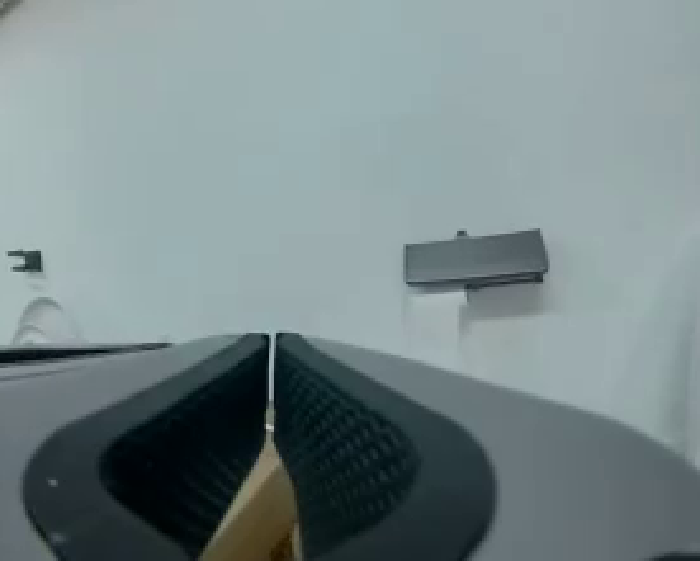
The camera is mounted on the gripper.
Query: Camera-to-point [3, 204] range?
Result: 146.5 cm.
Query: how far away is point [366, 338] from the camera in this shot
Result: 98.1 cm.
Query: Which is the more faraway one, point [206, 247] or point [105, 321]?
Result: Point [105, 321].
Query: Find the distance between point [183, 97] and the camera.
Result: 98.8 cm.
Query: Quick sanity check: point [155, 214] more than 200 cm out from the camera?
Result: No.
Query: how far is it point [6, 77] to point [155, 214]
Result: 141.5 cm.
